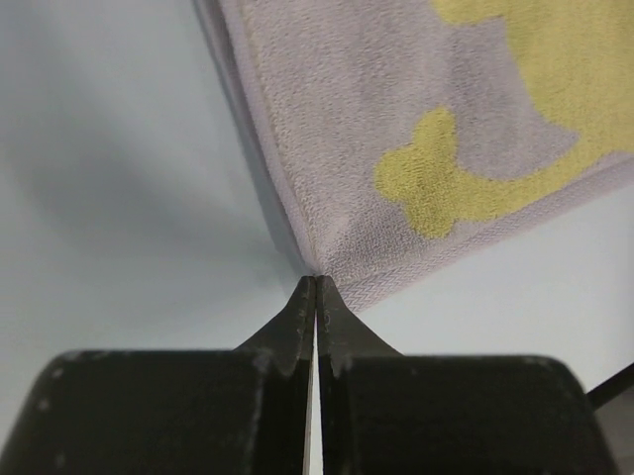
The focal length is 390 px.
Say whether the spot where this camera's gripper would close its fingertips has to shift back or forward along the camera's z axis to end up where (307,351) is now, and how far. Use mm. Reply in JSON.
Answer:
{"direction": "back", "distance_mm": 70}

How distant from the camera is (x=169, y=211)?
0.445 feet

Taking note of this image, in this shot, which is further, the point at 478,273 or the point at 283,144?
the point at 478,273

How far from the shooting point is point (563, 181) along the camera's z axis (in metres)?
0.188

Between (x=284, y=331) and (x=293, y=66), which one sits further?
(x=293, y=66)

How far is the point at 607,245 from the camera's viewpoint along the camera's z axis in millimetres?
230

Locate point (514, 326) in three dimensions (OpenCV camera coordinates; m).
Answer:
(0.116, 0.056, 0.222)

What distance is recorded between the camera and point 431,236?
170mm

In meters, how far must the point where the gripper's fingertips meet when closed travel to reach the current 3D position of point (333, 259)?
0.013

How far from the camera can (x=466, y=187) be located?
16.8 cm

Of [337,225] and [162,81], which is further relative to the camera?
[337,225]

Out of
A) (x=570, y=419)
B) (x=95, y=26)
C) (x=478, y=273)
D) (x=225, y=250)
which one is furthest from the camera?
(x=478, y=273)

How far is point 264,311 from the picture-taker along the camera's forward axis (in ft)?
0.528

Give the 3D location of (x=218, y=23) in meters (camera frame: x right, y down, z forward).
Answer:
(-0.031, -0.065, 0.121)

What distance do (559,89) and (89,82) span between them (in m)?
0.187

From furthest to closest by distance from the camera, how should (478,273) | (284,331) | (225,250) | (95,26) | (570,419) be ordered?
1. (478,273)
2. (225,250)
3. (95,26)
4. (284,331)
5. (570,419)

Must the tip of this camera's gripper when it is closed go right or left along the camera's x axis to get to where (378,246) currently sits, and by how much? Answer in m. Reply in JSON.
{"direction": "right", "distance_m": 0.028}

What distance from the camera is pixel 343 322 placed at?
0.096 meters

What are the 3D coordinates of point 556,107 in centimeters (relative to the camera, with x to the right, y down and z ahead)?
(10.9, -5.6, 17.4)

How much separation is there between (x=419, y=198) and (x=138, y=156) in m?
0.109

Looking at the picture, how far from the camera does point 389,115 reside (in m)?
0.147

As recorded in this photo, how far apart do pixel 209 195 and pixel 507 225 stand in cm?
14.0

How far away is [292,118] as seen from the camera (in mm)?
135

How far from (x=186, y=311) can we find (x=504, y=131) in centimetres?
15.3

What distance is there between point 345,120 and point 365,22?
0.109 ft

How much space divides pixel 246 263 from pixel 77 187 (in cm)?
6.2

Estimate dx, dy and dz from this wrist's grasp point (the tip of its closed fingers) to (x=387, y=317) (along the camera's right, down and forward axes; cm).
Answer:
(3.6, 2.3, 3.5)
